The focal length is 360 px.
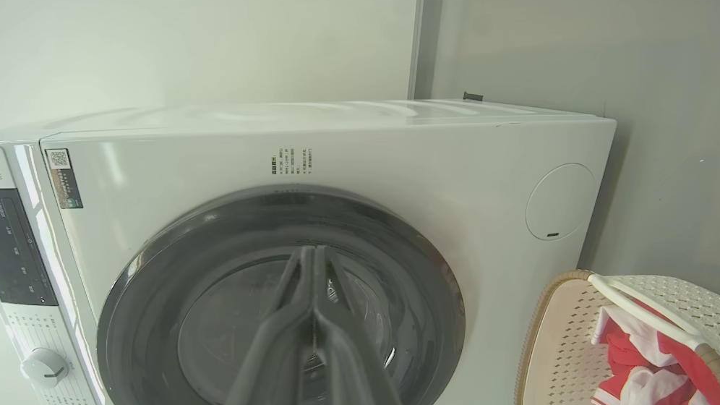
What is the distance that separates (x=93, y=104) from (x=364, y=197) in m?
0.841

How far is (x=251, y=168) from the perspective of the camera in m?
0.407

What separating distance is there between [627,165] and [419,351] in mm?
379

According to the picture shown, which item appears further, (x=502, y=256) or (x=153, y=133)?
(x=502, y=256)

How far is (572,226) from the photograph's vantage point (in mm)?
521

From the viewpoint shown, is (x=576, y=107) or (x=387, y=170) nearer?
(x=387, y=170)

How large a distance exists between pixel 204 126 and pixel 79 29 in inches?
27.32

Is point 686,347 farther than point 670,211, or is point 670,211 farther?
point 670,211

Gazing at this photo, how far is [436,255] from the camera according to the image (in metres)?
0.452

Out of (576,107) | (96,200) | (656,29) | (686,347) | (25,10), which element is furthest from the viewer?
(25,10)

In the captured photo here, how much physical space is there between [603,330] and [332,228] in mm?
388

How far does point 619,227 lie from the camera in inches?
20.18

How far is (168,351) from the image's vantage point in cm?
43.4

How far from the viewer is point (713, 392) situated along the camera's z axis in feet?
0.985

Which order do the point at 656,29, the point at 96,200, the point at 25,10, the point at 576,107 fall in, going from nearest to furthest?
the point at 96,200 < the point at 656,29 < the point at 576,107 < the point at 25,10

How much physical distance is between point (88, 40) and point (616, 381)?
3.982 feet

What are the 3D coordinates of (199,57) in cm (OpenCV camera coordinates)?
(-39.9, -36.1, 89.7)

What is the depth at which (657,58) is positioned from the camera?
46.7 centimetres

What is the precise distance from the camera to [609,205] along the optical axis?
0.529 meters

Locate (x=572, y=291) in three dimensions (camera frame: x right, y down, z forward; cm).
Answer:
(26.2, 10.9, 44.1)

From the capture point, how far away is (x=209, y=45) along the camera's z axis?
894 millimetres

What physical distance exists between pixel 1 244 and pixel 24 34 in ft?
2.271

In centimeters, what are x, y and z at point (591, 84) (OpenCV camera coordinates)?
(33.9, -17.2, 56.2)
